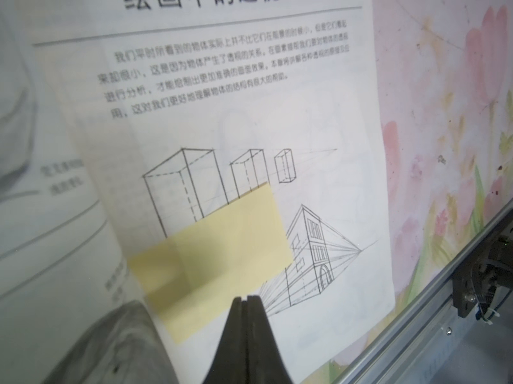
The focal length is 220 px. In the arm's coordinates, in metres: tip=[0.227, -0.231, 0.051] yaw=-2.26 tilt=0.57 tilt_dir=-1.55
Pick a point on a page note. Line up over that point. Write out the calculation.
Page note: pixel (226, 249)
Where the gripper would land: (223, 276)
Error right in the picture ~ 0.001 m
Error up in the picture ~ 0.015 m
Picture right, in the arm's axes = (cos(yaw), sin(yaw)) = (cos(-2.26), sin(-2.26)) = (-0.636, -0.772)
Picture up, in the arm's axes = (-sin(yaw), cos(yaw)) = (0.772, -0.636)
Move = error right * picture right + error up * picture up = 0.001 * (-0.636, -0.772) + 0.015 * (0.772, -0.636) = (0.011, -0.010) m
Goal = tip + move = (0.227, -0.231) + (0.011, -0.010) = (0.238, -0.241) m
Distance to move = sqrt(0.011**2 + (-0.010)**2) = 0.015 m
Lined up before the move (within 0.02 m)? 0.015 < 0.02, so yes
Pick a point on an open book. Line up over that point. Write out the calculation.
Open book: pixel (325, 116)
Where the gripper would land: (223, 276)
Error right in the picture ~ 0.068 m
Error up in the picture ~ 0.087 m
Picture right, in the arm's axes = (cos(yaw), sin(yaw)) = (cos(-2.26), sin(-2.26)) = (-0.636, -0.772)
Picture up, in the arm's axes = (-sin(yaw), cos(yaw)) = (0.772, -0.636)
Move = error right * picture right + error up * picture up = 0.068 * (-0.636, -0.772) + 0.087 * (0.772, -0.636) = (0.024, -0.108) m
Goal = tip + move = (0.227, -0.231) + (0.024, -0.108) = (0.251, -0.339) m
Distance to move = sqrt(0.024**2 + (-0.108)**2) = 0.111 m
Lined up before the move (within 0.02 m)? 0.111 >= 0.02, so no
